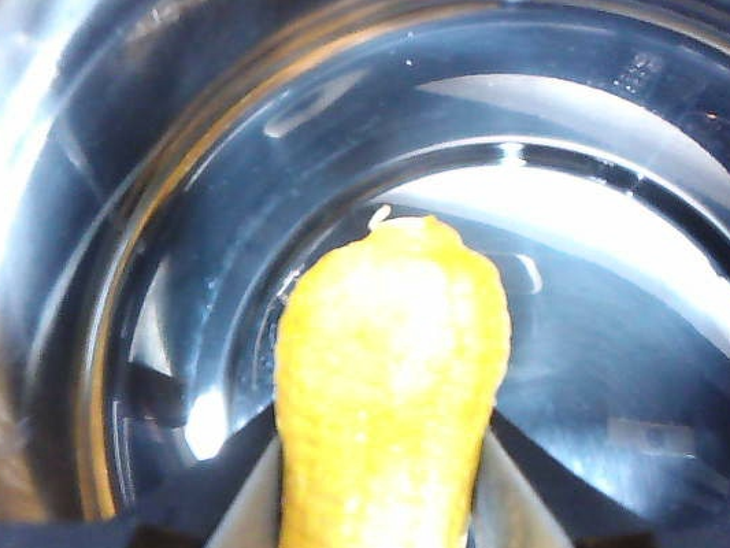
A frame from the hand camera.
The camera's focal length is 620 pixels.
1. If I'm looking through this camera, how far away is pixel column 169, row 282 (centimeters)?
15.4 centimeters.
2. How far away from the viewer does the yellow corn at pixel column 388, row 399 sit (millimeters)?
90 millimeters.
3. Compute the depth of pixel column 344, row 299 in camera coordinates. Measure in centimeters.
9.3 centimeters.
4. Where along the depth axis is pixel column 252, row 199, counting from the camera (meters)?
0.158 meters.
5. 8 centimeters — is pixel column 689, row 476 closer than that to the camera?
No.
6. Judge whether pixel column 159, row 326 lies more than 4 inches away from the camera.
Yes.
